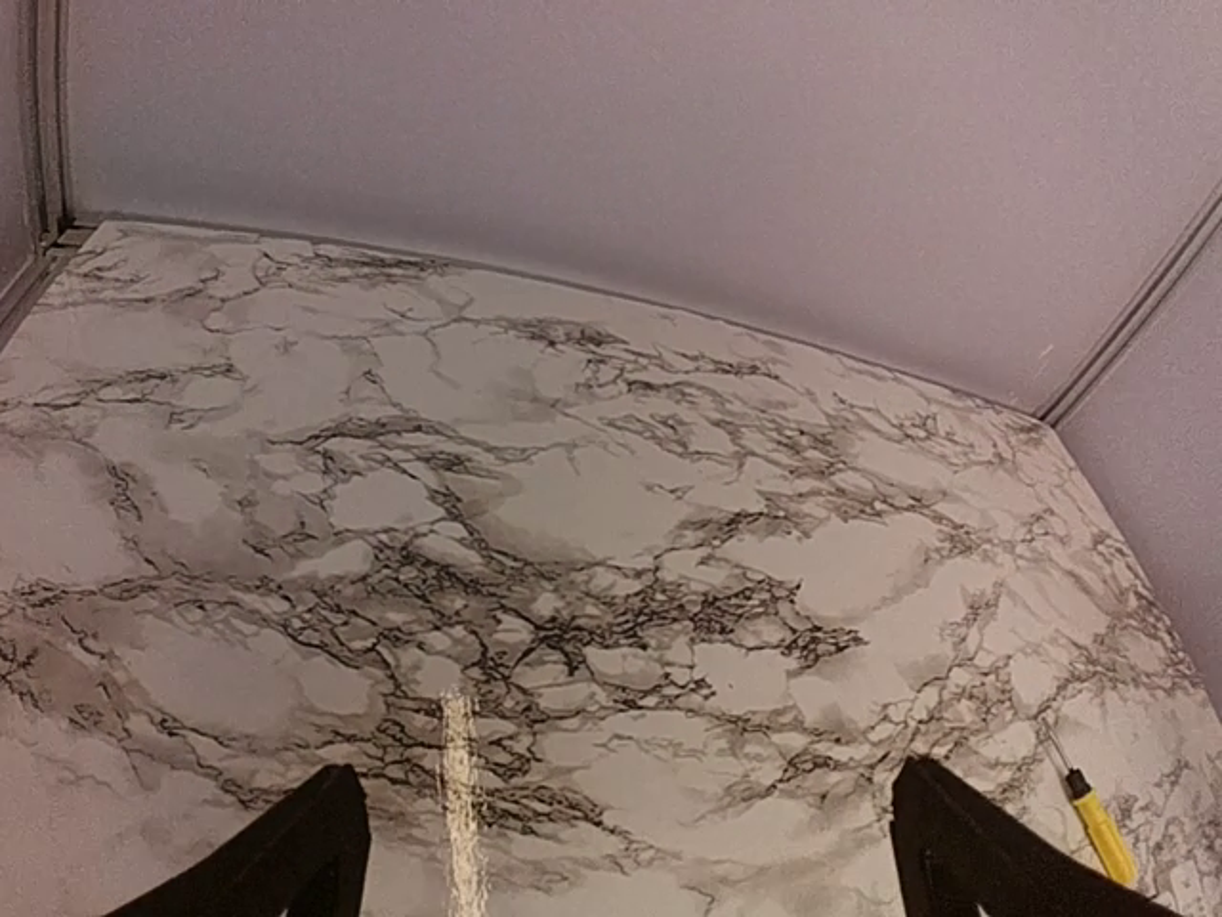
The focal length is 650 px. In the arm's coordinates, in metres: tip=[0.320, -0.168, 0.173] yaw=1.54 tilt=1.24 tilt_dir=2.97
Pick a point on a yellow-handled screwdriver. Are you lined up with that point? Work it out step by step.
Yellow-handled screwdriver: pixel (1110, 845)
Spot straight below the gripper: (463, 906)
Error right in the picture ≈ 0.415 m
Error up in the picture ≈ 0.008 m
Picture right, in the arm's axes = (cos(yaw), sin(yaw)) = (cos(1.54), sin(1.54)) = (0.031, 1.000)
Picture up, in the arm's axes = (-sin(yaw), cos(yaw)) = (-1.000, 0.031)
Move = error right × picture right + error up × picture up = 0.415 × (0.031, 1.000) + 0.008 × (-1.000, 0.031) = (0.005, 0.415) m
Goal = tip + move = (0.320, -0.168) + (0.005, 0.415) = (0.325, 0.247) m
Length of the move = √(0.005² + 0.415²) = 0.415 m
Lined up (within 0.02 m)? 0.415 ≥ 0.02, so no
